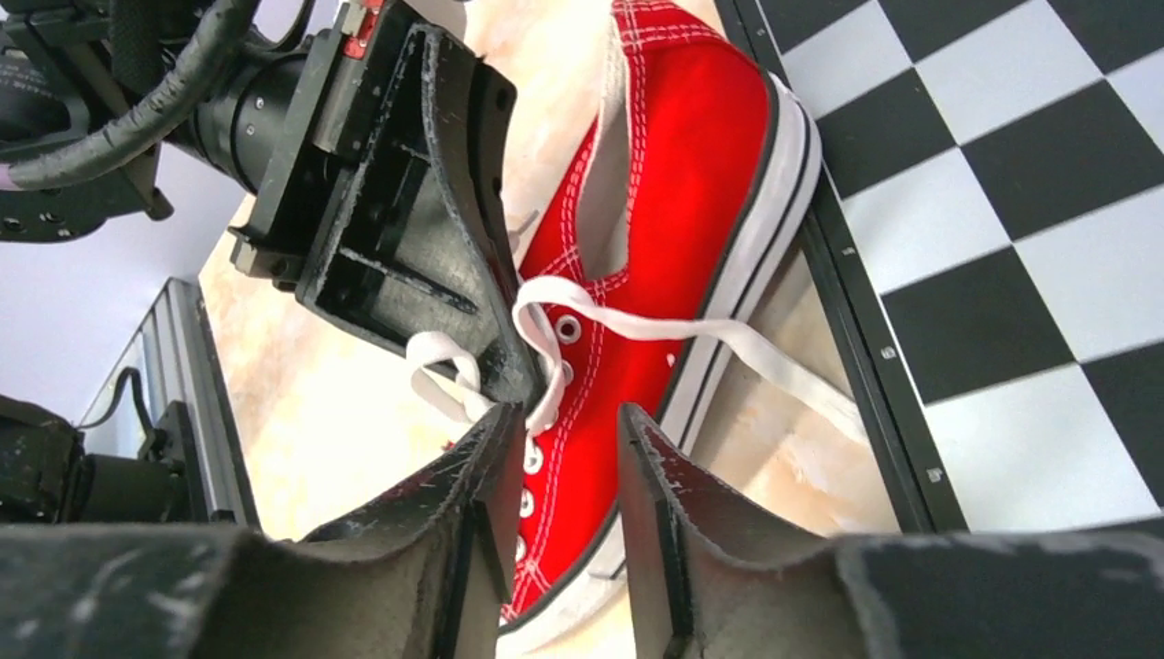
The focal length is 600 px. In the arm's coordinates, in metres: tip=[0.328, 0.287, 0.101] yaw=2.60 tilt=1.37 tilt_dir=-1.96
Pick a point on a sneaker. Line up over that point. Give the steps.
Sneaker: pixel (673, 218)
Spot straight below the gripper: (691, 469)
Gap right in the image ≈ 0.022 m, ignoring height (the point only appears left of the landing spot because of the viewpoint)
Gap up in the image ≈ 0.066 m
Image right, in the arm's axes = (cos(yaw), sin(yaw)) = (cos(2.60), sin(2.60)) = (-0.857, 0.516)
Image up, in the arm's axes = (-sin(yaw), cos(yaw)) = (-0.516, -0.857)
Move = gap right * image right + gap up * image up = 0.022 * (-0.857, 0.516) + 0.066 * (-0.516, -0.857) = (-0.053, -0.045) m
New position = tip + move = (0.328, 0.287) + (-0.053, -0.045) = (0.275, 0.242) m
Distance to move = sqrt((-0.053)^2 + (-0.045)^2) = 0.070 m
Already lined up (within 0.02 m)? 0.070 >= 0.02, so no
